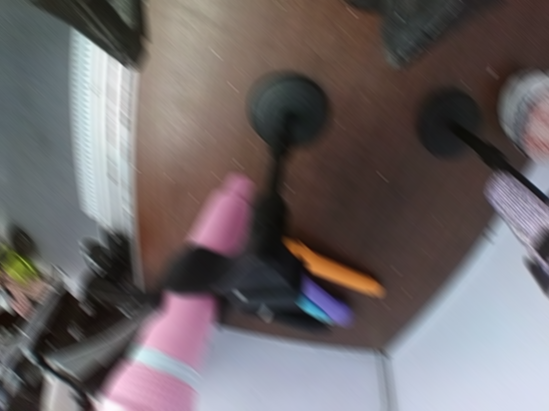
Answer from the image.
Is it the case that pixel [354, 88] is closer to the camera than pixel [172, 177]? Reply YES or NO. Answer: YES
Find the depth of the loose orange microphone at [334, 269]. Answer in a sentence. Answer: The distance between the lens and the loose orange microphone at [334, 269] is 0.513 meters.
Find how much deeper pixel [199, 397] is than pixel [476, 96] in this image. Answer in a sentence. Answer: With pixel [476, 96] set to zero depth, pixel [199, 397] sits at 0.234 meters.
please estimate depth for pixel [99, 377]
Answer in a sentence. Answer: In camera coordinates, pixel [99, 377] has a depth of 0.138 meters.
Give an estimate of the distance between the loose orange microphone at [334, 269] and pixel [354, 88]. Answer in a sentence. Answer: The distance from the loose orange microphone at [334, 269] to pixel [354, 88] is 0.318 meters.
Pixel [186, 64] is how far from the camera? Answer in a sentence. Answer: In this image, the depth of pixel [186, 64] is roughly 0.374 meters.
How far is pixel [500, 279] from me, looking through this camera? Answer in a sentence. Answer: The estimated depth of pixel [500, 279] from the camera is 0.434 meters.
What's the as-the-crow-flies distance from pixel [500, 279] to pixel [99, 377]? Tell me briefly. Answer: Straight-line distance, pixel [500, 279] to pixel [99, 377]: 0.650 meters.
